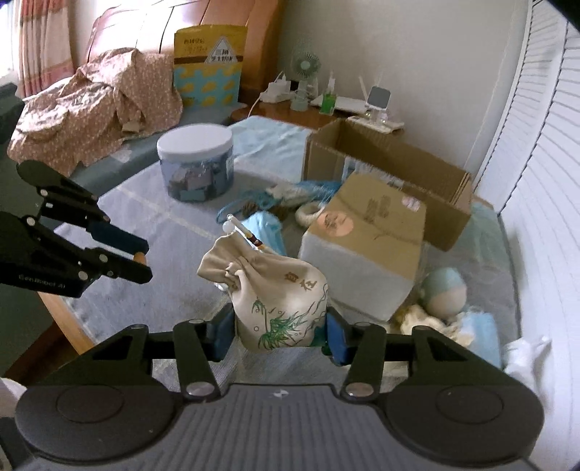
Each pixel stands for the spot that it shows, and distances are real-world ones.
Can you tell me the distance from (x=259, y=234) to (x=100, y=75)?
3.236 feet

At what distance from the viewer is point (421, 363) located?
0.206ft

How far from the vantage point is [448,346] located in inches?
2.75

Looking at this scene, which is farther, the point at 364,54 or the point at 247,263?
the point at 364,54

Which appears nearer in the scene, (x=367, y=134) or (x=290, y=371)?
(x=290, y=371)

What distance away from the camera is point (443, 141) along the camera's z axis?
2.684 ft

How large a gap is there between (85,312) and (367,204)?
0.285 m

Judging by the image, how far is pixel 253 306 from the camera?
4.77 inches

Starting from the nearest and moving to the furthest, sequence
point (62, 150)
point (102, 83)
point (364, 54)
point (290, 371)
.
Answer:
point (290, 371) → point (62, 150) → point (102, 83) → point (364, 54)

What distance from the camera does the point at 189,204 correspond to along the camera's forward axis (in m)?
0.323

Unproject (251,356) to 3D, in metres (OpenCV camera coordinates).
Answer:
(-0.021, 0.082, 0.191)

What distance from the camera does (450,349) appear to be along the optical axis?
0.068 metres

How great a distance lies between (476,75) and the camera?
22.97 inches

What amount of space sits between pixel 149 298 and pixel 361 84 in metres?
1.012

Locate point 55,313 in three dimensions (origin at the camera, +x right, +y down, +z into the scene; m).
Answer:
(-0.221, 0.065, 0.191)

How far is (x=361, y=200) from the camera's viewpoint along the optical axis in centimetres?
24.4

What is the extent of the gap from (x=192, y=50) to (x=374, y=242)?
0.885 metres

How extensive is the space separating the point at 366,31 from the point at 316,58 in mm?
262

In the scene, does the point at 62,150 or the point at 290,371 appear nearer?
the point at 290,371

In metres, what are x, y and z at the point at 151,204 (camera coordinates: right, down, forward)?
(-0.165, -0.057, 0.319)

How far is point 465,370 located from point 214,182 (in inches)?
12.52

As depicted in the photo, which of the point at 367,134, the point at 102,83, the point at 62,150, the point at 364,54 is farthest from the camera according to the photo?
the point at 364,54

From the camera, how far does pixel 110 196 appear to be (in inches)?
12.92
